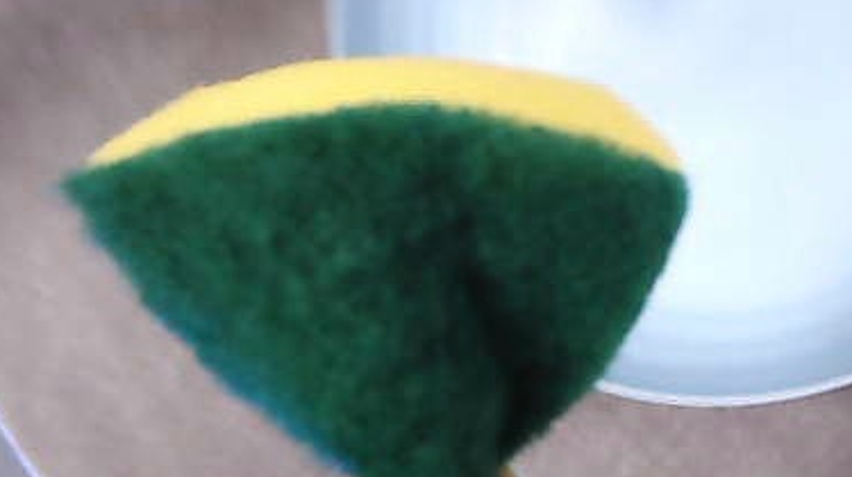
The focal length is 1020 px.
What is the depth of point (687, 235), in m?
0.294
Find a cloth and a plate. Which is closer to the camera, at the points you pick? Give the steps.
Cloth: pixel (380, 287), depth ≈ 9.2 cm
Plate: pixel (834, 35), depth ≈ 29.3 cm
Comparison: 9.2 < 29.3
Closer: cloth
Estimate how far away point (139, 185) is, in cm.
9.3
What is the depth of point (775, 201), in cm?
28.8
